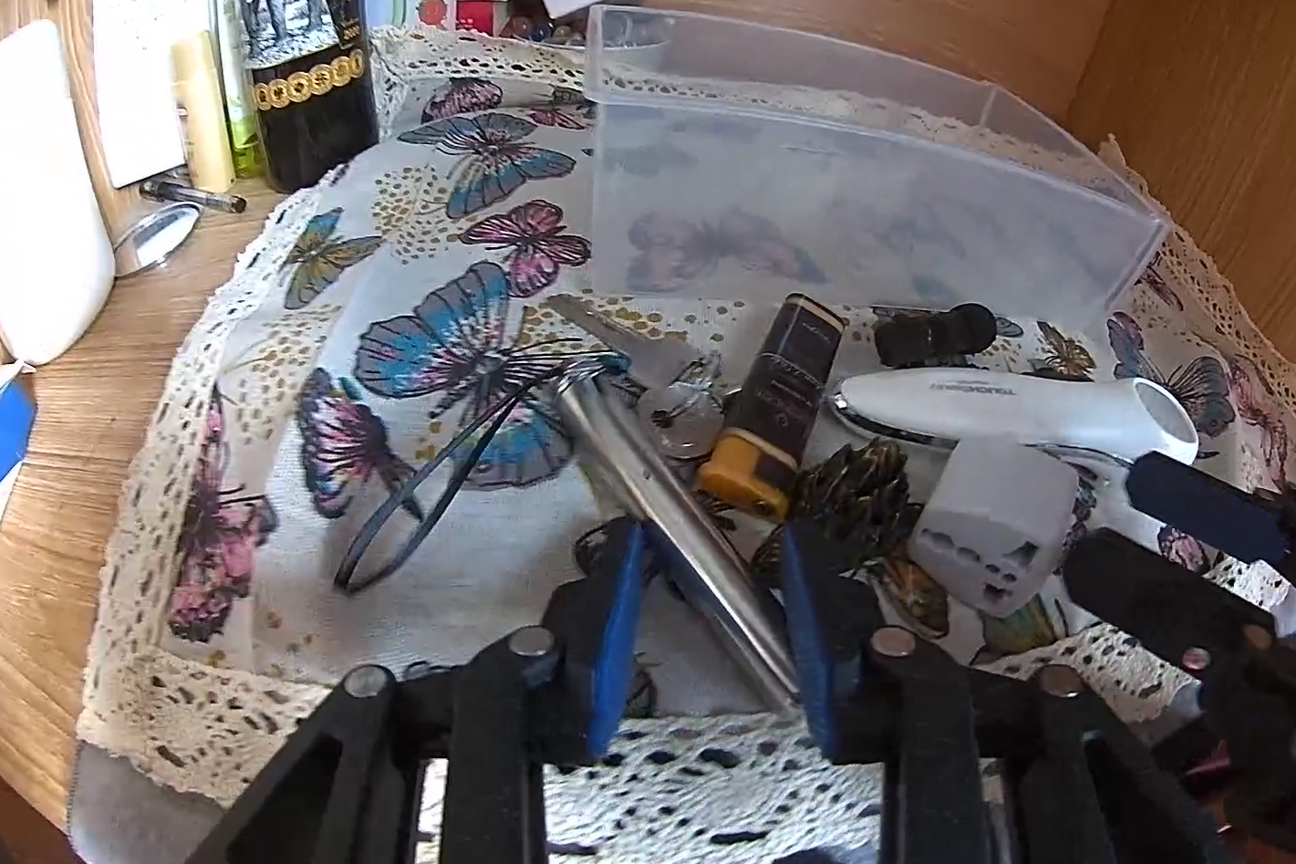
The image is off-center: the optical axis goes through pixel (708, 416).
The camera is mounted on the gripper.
Where in 3D space is the silver metal tube, relative to the camera? Use the camera axes x right, y down, z forward and give the answer in meters.
(-0.008, 0.028, 0.123)

Please state where the white cube adapter is relative to the camera as three numbers (x, y, z) in meters, using axes x right, y down, z forward.
(0.065, 0.030, 0.115)

